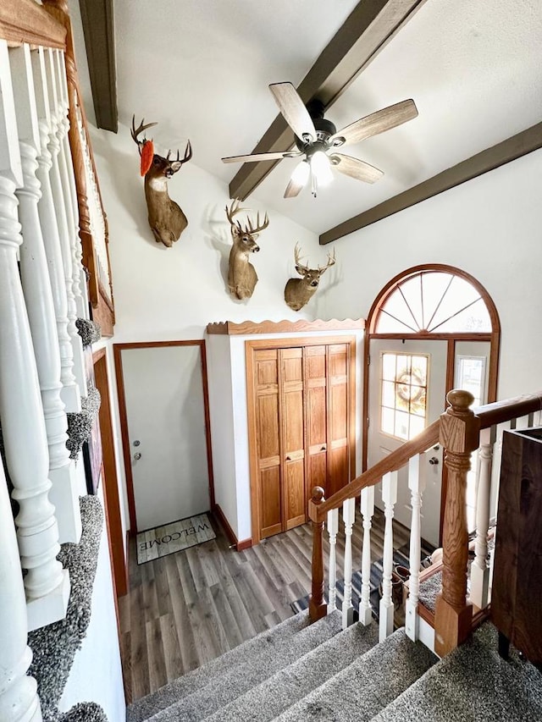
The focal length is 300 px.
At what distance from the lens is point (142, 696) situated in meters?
1.94

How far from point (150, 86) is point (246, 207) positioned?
152 centimetres

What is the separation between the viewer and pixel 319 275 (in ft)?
12.7

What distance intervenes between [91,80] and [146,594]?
4409 mm

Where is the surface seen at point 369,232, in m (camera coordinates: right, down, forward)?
(1.16, -1.52, 3.53)

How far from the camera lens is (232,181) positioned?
360 centimetres

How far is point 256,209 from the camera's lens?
3.89m

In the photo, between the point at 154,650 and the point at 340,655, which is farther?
the point at 154,650

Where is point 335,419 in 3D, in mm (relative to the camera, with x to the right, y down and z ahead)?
(787, 710, 3637)

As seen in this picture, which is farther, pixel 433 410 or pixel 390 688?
pixel 433 410

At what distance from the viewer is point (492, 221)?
7.83ft

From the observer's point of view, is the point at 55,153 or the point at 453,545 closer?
the point at 55,153

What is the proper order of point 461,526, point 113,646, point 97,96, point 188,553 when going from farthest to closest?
point 188,553 > point 97,96 > point 113,646 > point 461,526

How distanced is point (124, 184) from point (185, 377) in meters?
2.20

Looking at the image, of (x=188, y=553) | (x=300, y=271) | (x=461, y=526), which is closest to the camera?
(x=461, y=526)

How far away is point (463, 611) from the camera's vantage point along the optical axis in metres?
1.10

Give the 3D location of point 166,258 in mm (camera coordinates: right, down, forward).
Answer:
(-1208, -1183, 3455)

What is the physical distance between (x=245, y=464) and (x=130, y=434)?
1372 mm

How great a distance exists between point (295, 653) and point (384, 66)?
143 inches

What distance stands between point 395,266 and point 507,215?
3.57 feet

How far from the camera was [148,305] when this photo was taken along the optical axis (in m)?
3.40

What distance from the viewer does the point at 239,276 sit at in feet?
12.1

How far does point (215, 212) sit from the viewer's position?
3670 mm
